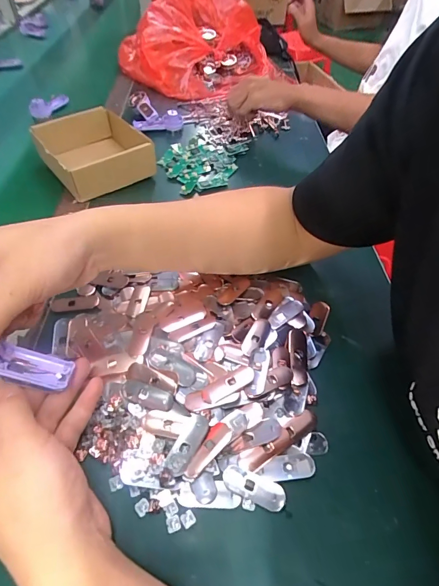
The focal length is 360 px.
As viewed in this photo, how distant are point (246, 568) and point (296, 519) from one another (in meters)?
0.049

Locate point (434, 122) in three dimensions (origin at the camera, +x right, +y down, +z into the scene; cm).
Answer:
(13.1, -10.3, 21.9)

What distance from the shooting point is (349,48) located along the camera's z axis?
1.139 metres

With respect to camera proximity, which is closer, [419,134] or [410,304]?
[419,134]

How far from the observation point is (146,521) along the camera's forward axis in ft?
0.884

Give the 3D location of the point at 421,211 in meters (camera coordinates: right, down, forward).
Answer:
(0.137, -0.056, 0.246)

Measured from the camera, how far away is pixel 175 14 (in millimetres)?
791

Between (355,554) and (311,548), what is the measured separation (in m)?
0.032

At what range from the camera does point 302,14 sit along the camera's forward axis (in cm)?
95.0

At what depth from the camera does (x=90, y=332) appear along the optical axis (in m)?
0.371

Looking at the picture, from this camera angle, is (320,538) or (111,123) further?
(111,123)

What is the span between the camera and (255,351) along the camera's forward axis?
0.352m

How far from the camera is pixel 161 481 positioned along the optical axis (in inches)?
11.15

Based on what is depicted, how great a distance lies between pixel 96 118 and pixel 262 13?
0.846 meters

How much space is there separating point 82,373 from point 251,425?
15.2cm

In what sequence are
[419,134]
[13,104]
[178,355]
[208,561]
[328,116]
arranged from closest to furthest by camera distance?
[419,134] < [208,561] < [178,355] < [328,116] < [13,104]

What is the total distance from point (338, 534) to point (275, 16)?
1415 millimetres

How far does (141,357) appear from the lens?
34.5 cm

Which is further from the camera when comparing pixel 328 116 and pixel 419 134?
pixel 328 116

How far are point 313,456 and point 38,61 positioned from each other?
1.268 metres

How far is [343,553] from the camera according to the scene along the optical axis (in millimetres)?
265

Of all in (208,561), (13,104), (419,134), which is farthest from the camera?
(13,104)

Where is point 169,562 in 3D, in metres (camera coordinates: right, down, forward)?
(-0.036, 0.190, 0.255)
